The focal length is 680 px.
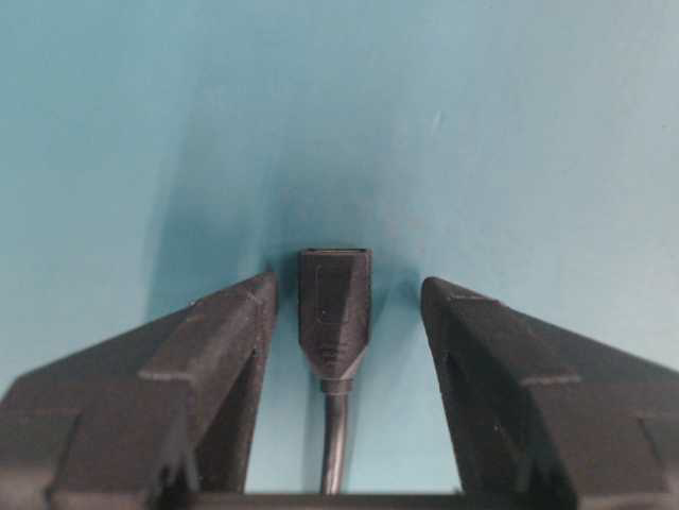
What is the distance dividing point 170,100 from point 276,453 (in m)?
0.087

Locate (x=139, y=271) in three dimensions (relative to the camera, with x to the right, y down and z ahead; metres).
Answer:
(-0.043, 0.005, 0.154)

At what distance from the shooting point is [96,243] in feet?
0.501

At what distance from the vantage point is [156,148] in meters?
0.150

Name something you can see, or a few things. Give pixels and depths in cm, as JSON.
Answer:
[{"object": "dark socket", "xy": [334, 308], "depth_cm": 14.7}]

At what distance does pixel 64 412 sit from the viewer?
0.248 feet

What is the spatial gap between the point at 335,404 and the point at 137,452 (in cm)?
9.1

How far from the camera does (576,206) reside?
160mm

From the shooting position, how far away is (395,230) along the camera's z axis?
0.517 feet

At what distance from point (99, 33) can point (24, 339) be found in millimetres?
71

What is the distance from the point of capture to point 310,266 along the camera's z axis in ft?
0.480

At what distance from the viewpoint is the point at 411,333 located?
162 millimetres

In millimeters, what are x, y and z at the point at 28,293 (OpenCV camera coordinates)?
(-68, 10, 153)

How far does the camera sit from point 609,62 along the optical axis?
15.6cm

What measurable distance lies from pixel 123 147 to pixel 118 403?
85mm
